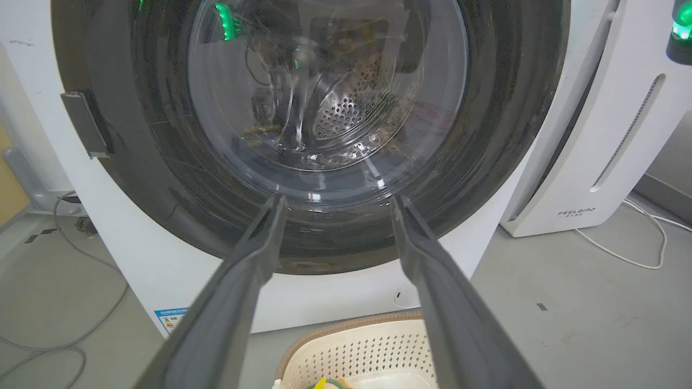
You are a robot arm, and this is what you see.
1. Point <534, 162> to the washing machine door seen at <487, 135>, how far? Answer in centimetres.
50.9 cm
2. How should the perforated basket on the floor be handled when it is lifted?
Grip it firmly by the rim
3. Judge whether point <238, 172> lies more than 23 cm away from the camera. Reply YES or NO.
YES
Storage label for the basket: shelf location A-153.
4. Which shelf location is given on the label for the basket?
Shelf location A-153
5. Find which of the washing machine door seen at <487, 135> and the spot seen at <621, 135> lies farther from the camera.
The spot seen at <621, 135>
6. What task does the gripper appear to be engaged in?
The gripper appears to be doing a laundry task at the front-loading machine with a basket below it.
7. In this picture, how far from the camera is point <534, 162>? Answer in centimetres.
70.3 cm
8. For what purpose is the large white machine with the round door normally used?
Washing clothes
